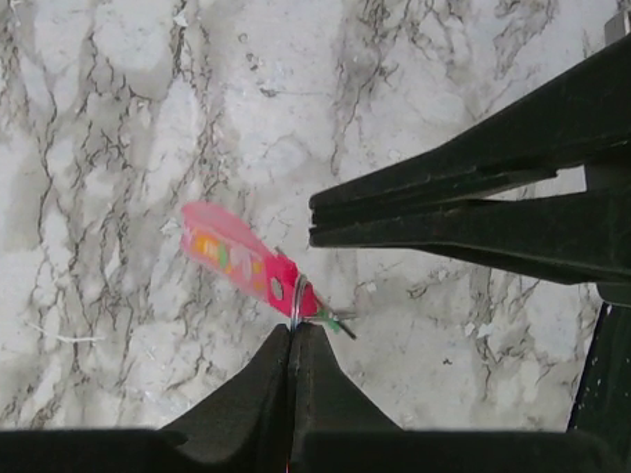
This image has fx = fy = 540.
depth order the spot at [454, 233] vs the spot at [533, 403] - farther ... The spot at [533, 403].
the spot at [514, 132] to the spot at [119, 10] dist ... 28.5 cm.
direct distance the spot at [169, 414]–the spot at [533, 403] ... 22.3 cm.
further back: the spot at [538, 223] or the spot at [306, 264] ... The spot at [306, 264].
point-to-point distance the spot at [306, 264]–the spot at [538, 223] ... 22.3 cm.
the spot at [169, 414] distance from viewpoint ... 30.1 cm.
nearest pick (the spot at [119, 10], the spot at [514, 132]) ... The spot at [514, 132].
